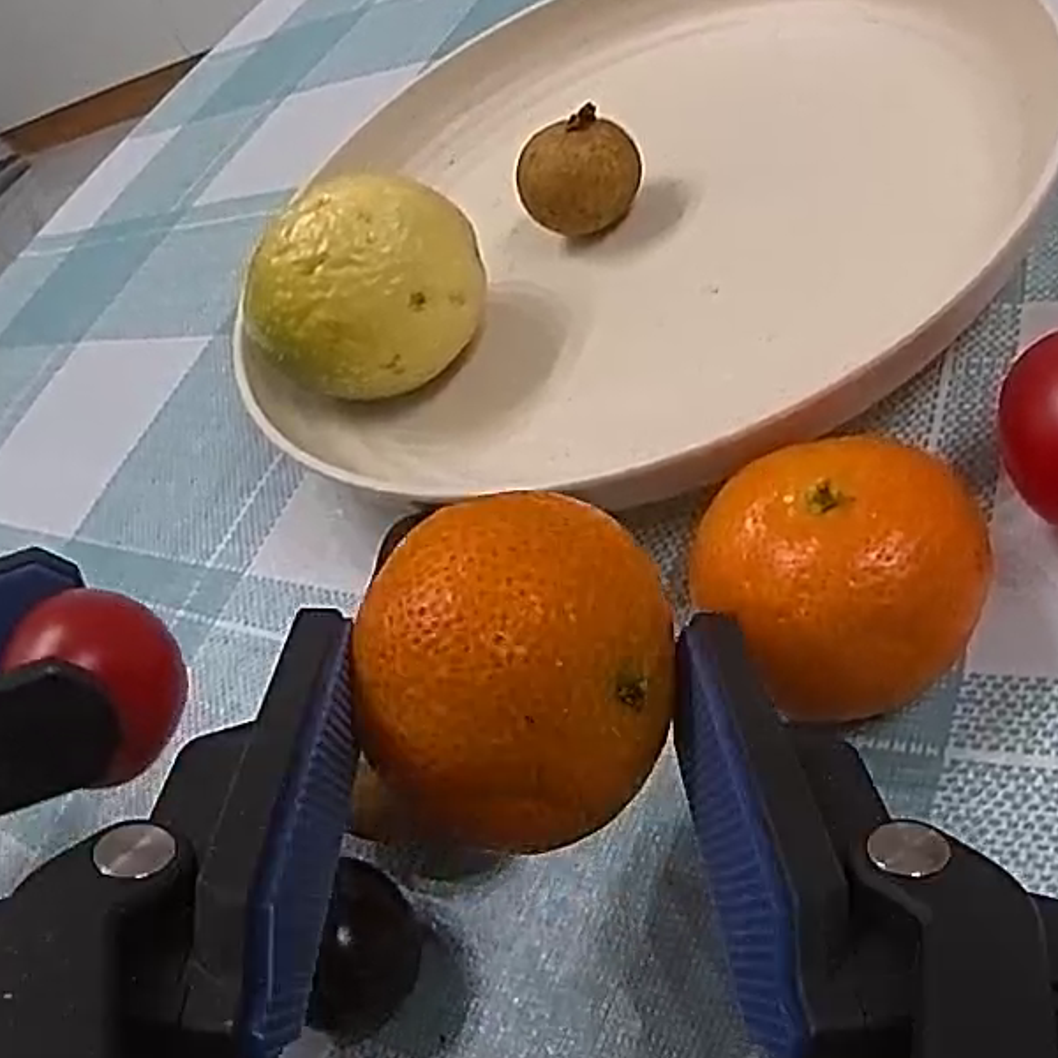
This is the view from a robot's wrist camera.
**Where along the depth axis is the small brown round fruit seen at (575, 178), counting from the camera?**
235 millimeters or so.

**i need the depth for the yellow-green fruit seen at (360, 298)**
The camera is 211 millimeters from the yellow-green fruit seen at (360, 298).

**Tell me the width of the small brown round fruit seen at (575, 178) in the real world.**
Maybe 28 millimeters.

